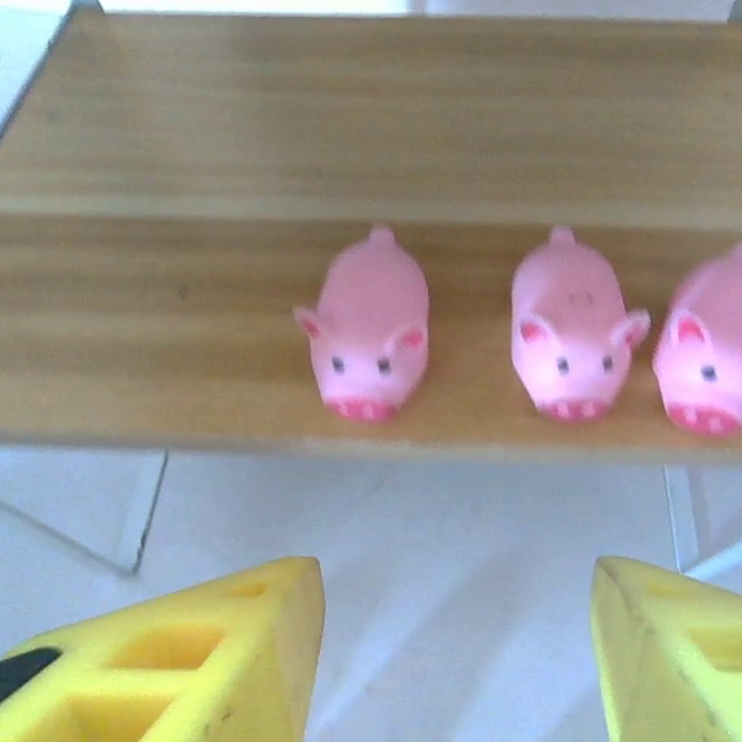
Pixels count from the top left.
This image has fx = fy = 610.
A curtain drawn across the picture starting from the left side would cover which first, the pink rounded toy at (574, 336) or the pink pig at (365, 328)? the pink pig
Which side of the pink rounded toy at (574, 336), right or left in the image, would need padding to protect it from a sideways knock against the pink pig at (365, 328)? left
